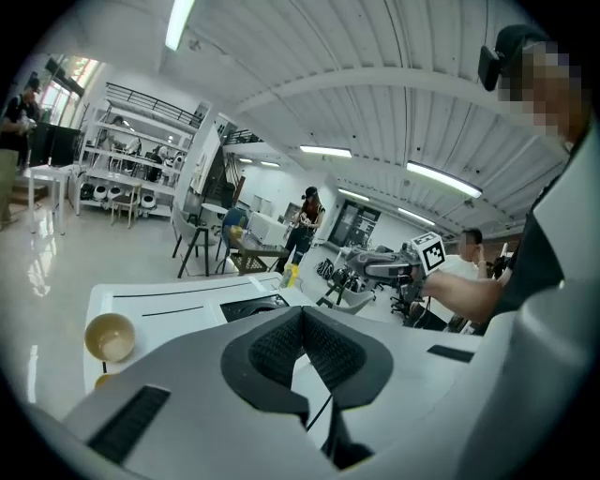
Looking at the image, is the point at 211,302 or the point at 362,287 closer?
the point at 211,302

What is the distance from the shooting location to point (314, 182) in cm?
509.3

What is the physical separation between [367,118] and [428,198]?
3.018 metres

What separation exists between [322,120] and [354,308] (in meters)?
3.218

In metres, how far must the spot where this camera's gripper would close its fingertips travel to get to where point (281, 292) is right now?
0.435

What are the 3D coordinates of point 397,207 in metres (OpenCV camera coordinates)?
(3.433, -1.090, 4.419)

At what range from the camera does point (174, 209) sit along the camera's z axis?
119.7 centimetres

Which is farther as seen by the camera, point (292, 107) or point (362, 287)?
point (362, 287)

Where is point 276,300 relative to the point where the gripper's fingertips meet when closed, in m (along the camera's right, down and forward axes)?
(-0.094, 0.160, 0.349)

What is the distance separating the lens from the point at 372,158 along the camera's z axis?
295.9 centimetres

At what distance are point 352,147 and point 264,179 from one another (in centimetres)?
408.1

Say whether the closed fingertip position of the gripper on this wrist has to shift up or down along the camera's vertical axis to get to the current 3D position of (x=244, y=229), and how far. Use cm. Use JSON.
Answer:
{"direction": "up", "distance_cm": 17.5}

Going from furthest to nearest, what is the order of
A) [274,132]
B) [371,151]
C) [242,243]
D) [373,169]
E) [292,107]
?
1. [274,132]
2. [373,169]
3. [371,151]
4. [292,107]
5. [242,243]

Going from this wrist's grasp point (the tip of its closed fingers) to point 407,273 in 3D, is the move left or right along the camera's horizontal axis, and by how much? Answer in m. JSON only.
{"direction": "right", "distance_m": 0.226}

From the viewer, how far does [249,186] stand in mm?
6107

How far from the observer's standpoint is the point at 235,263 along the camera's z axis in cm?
160.5

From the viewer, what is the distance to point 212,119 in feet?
7.474

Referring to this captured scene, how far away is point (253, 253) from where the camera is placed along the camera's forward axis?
1342mm

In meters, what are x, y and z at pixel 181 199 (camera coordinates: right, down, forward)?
(-2.670, -0.872, 2.547)

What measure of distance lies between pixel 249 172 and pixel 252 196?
1.274 m

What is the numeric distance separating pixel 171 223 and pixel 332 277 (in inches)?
141.19

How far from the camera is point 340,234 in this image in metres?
6.073

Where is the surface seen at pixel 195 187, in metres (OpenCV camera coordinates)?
(-4.278, -2.076, 4.773)

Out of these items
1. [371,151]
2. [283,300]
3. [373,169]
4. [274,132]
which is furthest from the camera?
[274,132]

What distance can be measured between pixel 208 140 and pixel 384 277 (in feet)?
24.306

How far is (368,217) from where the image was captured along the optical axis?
564.4 centimetres

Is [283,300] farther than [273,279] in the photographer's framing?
No
